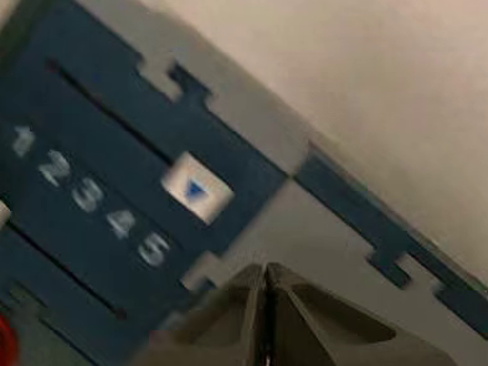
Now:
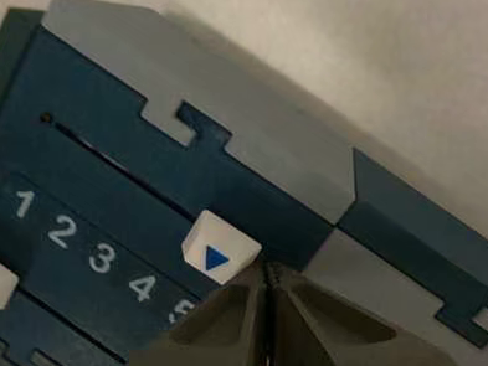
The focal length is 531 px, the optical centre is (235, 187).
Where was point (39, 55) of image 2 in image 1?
[54, 12]
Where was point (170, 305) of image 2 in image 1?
[141, 238]
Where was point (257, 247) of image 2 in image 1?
[227, 189]
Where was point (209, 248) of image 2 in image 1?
[191, 181]
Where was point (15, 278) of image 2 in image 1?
[5, 208]
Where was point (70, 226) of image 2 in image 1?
[61, 163]
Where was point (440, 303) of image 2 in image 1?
[370, 247]
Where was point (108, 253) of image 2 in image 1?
[91, 188]
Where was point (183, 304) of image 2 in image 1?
[153, 237]
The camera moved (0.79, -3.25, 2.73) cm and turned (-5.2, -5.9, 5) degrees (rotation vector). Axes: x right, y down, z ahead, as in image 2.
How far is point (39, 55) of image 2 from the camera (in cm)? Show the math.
Same point in image 1: (54, 12)
Lens distortion: small
Without the rotation = (54, 12) rotated by (5.2, 5.9, -5) degrees = (92, -22)
Disparity in y = -22 - 55 = -77 px
Pixels from centre = -22 - 187 = -209 px
Depth = (focal length * move down - pixels from centre * move ahead) / disparity = (531 * (-3.25) - (-209) * 2.73) / (-77) = (-1725.75 - (-570.57)) / (-77) = -1155.18 / (-77) = 15.0 cm
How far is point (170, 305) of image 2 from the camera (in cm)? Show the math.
Same point in image 1: (141, 238)
Lens distortion: small
Without the rotation = (141, 238) rotated by (5.2, 5.9, -5) degrees = (199, 195)
Disparity in y = 195 - 305 = -110 px
Pixels from centre = 195 - 187 = 8 px
Depth = (focal length * move down - pixels from centre * move ahead) / disparity = (531 * (-3.25) - 8 * 2.73) / (-110) = (-1725.75 - 21.84) / (-110) = -1747.59 / (-110) = 15.9 cm
